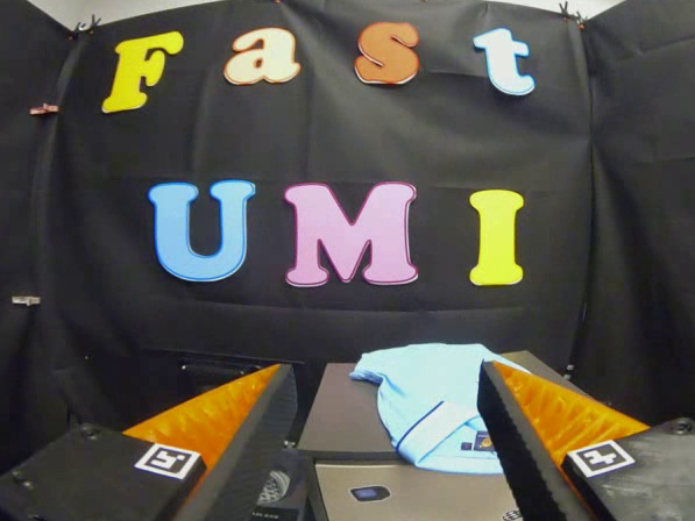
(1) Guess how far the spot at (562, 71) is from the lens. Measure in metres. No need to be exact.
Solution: About 1.02 metres.
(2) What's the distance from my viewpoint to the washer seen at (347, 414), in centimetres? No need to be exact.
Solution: About 49 centimetres.
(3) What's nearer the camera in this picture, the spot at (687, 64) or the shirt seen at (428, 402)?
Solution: The shirt seen at (428, 402), by the look of it.
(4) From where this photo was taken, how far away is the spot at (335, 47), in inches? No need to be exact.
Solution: Looks like 40 inches.
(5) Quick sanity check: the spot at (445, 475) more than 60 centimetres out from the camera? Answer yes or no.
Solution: No.
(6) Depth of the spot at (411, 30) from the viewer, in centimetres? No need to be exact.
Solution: The spot at (411, 30) sits about 102 centimetres away.
